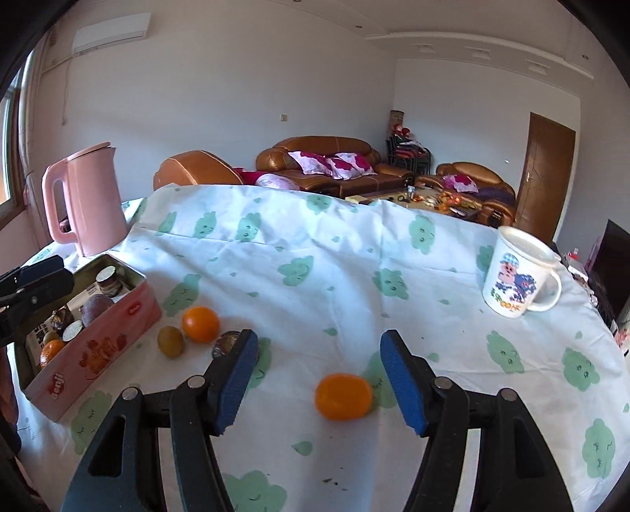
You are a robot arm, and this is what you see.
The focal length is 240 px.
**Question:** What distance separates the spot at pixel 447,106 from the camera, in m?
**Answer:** 2.99 m

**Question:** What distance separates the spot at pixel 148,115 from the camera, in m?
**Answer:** 1.49 m

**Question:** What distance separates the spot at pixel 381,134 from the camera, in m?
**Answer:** 3.80 m

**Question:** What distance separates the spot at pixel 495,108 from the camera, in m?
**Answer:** 2.39 m

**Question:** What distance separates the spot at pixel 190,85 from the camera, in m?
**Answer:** 1.61 m

